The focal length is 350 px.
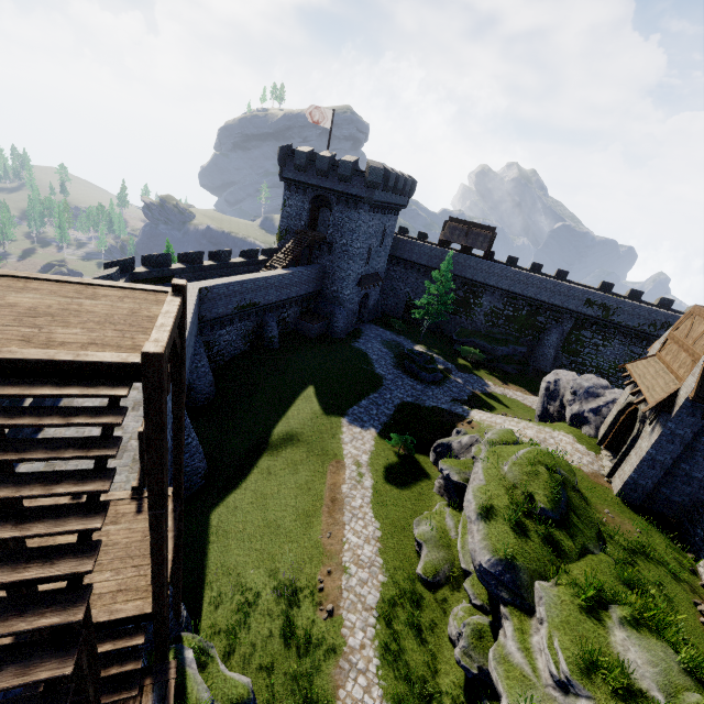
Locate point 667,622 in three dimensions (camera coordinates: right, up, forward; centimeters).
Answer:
(953, -817, 1065)

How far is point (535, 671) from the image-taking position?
33.3ft

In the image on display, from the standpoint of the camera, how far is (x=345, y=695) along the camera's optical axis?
11578mm

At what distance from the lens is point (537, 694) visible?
9711mm

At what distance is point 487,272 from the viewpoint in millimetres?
43125

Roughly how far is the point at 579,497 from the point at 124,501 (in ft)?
56.5

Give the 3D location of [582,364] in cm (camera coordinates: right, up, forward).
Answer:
(2739, -150, 4184)

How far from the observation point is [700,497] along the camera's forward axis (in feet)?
52.0

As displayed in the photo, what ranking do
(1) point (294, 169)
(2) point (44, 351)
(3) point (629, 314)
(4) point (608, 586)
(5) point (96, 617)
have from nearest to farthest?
(2) point (44, 351) < (5) point (96, 617) < (4) point (608, 586) < (1) point (294, 169) < (3) point (629, 314)

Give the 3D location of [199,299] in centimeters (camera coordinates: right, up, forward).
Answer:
(-1041, 357, 2405)

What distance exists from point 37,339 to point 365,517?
16.4 metres

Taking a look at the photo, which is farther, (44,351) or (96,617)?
(96,617)

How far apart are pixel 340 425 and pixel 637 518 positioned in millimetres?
16425

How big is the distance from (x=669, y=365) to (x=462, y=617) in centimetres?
1533

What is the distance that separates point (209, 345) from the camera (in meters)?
27.2

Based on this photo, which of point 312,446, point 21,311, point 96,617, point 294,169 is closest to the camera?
point 21,311

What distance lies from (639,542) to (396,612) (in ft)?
34.1

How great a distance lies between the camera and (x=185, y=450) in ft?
60.5

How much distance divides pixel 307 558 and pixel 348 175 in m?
30.7

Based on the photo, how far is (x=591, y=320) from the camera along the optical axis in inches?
1570

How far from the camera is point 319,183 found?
3466 centimetres

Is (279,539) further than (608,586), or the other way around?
(279,539)

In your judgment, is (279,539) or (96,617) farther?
(279,539)
